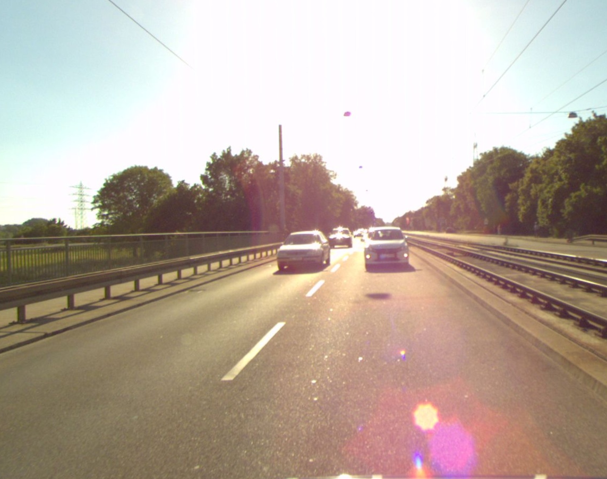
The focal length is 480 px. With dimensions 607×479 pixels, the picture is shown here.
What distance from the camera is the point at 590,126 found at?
46918mm

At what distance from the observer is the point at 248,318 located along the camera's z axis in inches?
373

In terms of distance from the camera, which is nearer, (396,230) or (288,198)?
(396,230)

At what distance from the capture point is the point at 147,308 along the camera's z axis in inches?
451

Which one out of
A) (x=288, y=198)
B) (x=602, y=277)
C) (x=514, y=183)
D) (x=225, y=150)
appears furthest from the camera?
(x=514, y=183)

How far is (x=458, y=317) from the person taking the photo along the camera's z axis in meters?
8.28

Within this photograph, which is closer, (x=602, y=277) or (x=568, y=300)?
(x=568, y=300)

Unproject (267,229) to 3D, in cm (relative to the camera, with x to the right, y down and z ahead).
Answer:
(-316, -103, 5017)

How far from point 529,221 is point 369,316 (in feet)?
209

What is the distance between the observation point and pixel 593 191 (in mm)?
39978

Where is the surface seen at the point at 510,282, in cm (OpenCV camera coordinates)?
(558, 118, 1222)

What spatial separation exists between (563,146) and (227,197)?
36914 millimetres

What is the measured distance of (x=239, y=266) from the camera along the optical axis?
69.8ft

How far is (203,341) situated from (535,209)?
63.8 m

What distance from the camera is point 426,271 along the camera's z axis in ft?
52.4

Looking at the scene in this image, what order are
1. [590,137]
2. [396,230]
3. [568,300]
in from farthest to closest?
[590,137], [396,230], [568,300]

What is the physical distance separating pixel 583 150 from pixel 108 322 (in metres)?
48.8

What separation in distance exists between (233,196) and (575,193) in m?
35.1

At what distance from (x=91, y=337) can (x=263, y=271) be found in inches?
425

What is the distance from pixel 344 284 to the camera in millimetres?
13880

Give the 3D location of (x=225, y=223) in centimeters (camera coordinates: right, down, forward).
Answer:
(-711, -161, 4869)

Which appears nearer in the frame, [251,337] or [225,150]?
[251,337]

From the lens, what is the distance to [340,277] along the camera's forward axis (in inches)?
608
